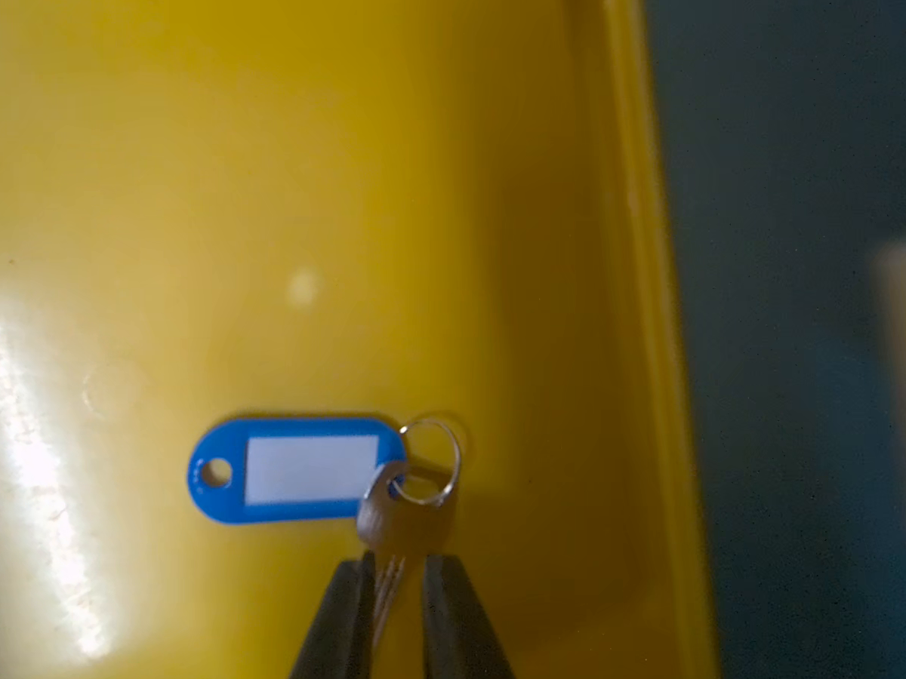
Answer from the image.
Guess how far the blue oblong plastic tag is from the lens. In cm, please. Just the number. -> 11.4
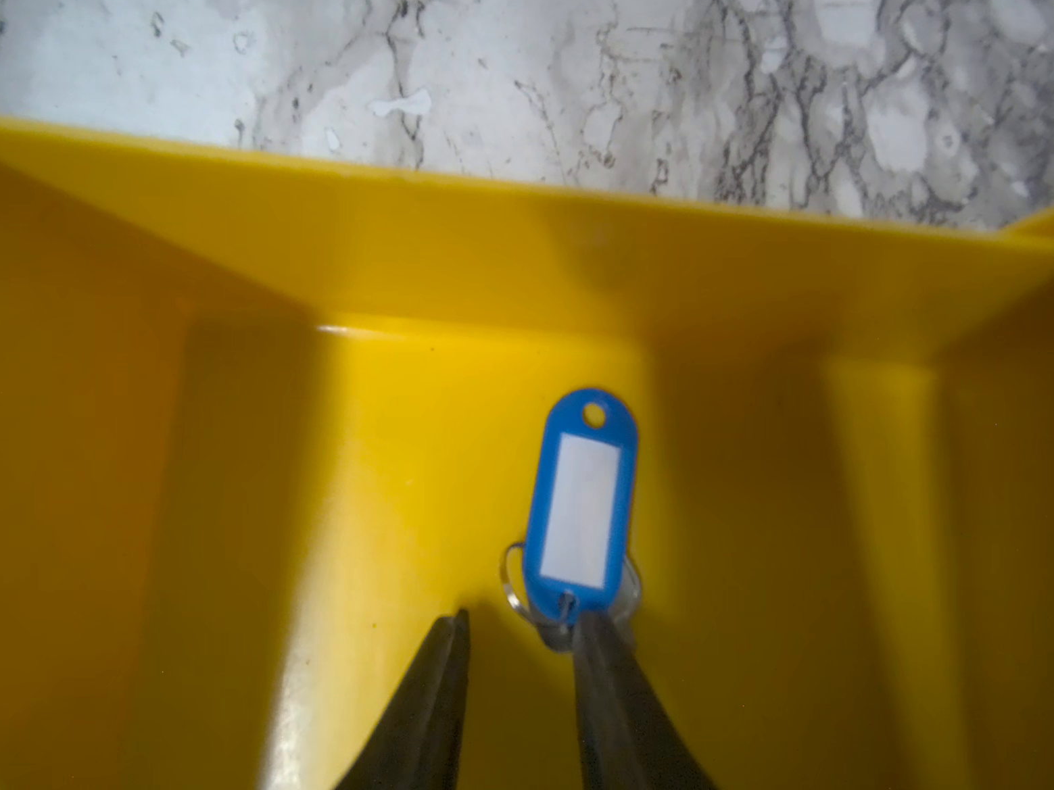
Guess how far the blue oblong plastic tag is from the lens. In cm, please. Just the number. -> 10.1
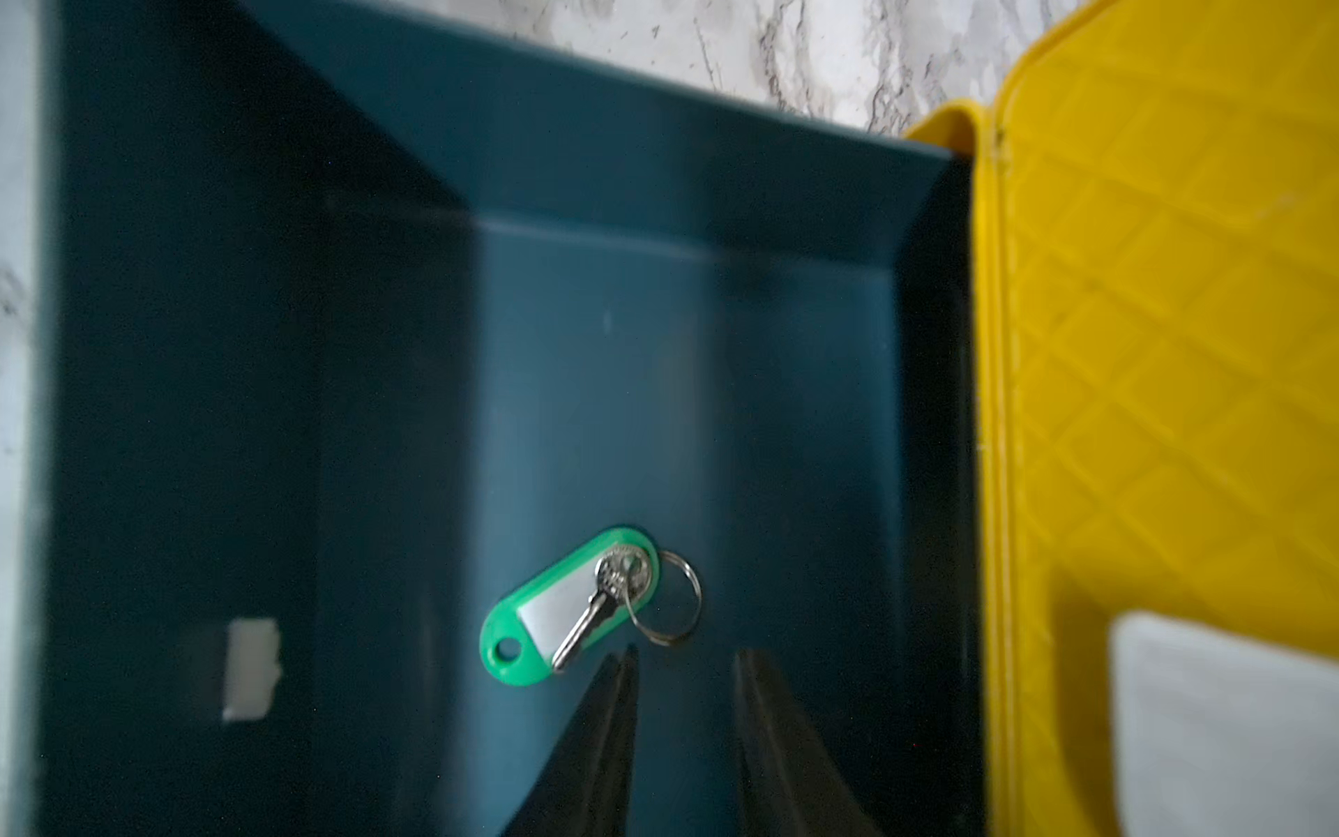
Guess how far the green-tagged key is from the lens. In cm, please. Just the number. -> 11.9
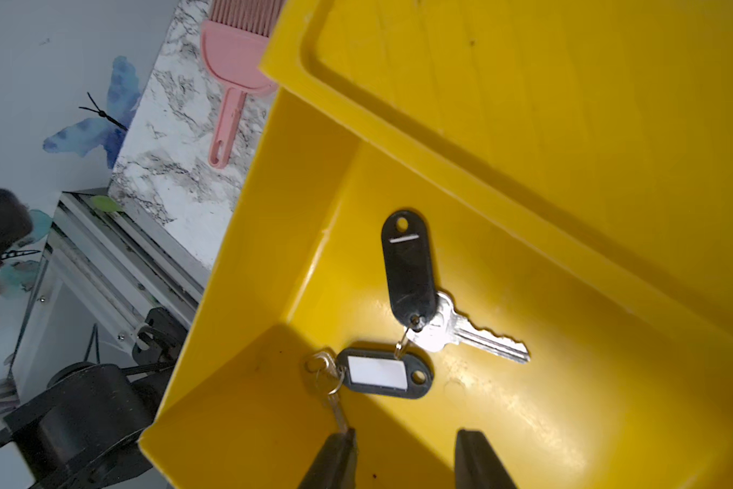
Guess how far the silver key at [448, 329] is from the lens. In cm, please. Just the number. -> 15.7
